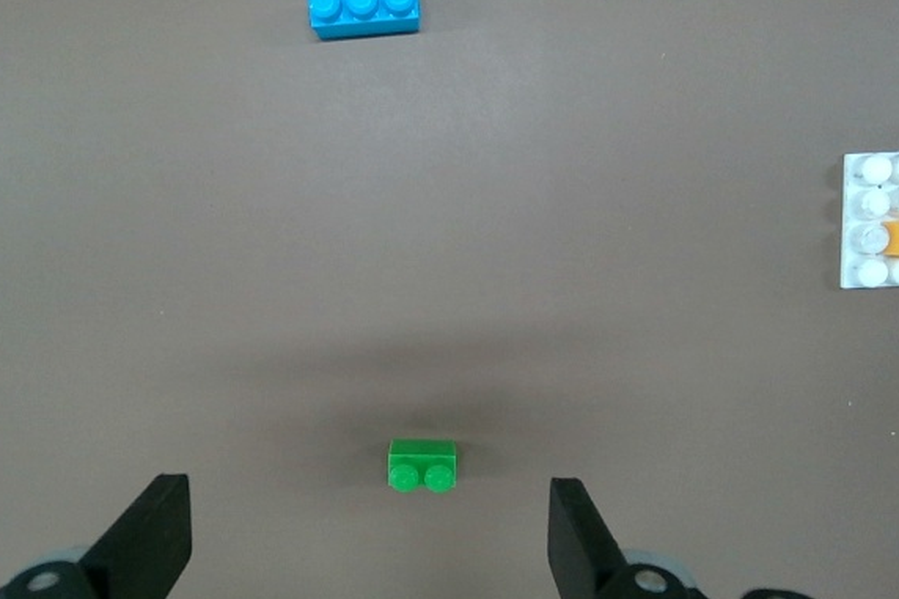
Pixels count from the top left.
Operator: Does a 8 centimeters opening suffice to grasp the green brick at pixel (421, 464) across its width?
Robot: yes
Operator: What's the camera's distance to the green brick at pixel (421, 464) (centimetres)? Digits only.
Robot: 55.7
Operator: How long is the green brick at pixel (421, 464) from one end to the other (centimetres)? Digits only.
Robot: 6.3
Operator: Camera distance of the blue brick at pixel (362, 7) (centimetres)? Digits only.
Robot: 50.8
